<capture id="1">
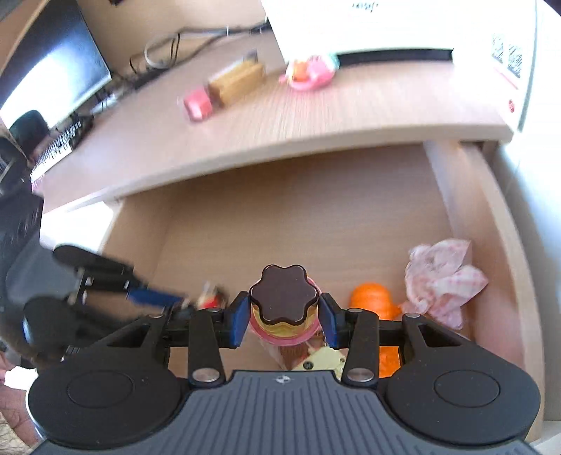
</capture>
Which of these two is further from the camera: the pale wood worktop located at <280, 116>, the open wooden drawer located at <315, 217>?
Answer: The open wooden drawer.
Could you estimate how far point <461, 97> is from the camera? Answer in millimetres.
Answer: 176 millimetres.
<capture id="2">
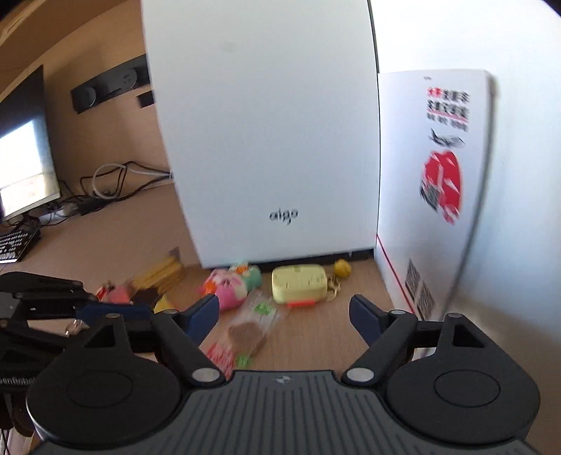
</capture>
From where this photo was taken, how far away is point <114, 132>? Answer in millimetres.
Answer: 605 millimetres.
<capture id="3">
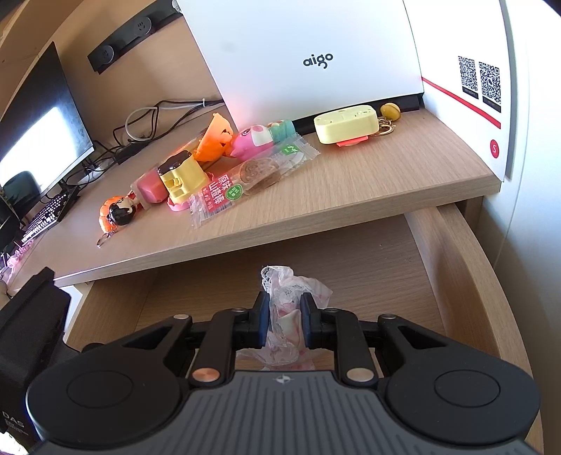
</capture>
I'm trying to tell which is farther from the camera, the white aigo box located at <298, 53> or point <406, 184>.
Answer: The white aigo box located at <298, 53>.
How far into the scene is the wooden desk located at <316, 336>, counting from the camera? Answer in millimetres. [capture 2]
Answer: 247 millimetres.
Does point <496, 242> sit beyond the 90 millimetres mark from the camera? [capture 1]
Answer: Yes.
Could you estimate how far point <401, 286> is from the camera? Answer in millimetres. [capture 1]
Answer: 236 millimetres.
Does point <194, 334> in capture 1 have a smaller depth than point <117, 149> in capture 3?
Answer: Yes.
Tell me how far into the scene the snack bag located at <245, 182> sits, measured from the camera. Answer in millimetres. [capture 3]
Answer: 215 millimetres.
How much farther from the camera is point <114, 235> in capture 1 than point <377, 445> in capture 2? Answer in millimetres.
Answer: 247 millimetres.
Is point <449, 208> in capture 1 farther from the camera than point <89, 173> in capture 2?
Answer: No.
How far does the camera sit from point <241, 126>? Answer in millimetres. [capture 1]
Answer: 244 millimetres.
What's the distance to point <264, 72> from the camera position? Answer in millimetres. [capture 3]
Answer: 224 millimetres.
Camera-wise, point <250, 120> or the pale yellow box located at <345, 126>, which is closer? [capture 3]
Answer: The pale yellow box located at <345, 126>.
